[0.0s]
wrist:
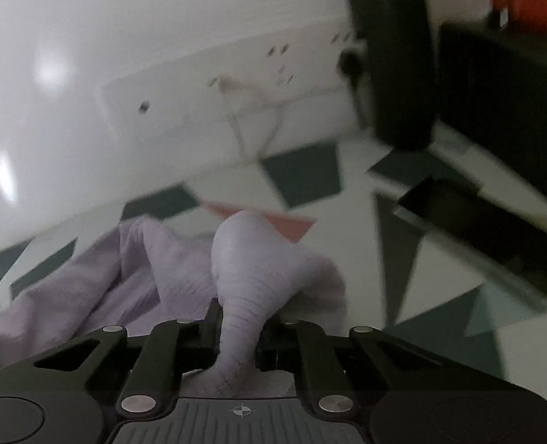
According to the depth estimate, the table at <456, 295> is 217 millimetres from the camera.
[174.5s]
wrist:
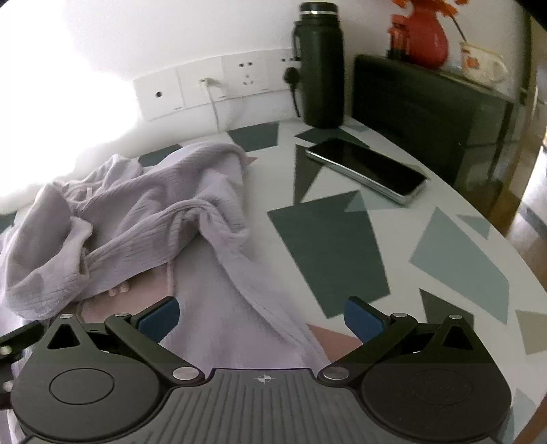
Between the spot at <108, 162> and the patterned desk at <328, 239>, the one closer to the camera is the patterned desk at <328, 239>.
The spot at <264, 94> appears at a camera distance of 445 millimetres.
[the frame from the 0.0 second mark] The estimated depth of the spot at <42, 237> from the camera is 386 millimetres.
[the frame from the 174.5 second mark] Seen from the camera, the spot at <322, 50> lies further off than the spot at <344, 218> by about 77 millimetres.
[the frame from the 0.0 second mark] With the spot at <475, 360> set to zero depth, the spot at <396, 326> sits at 36 millimetres.
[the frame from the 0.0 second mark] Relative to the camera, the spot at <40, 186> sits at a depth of 365 millimetres.
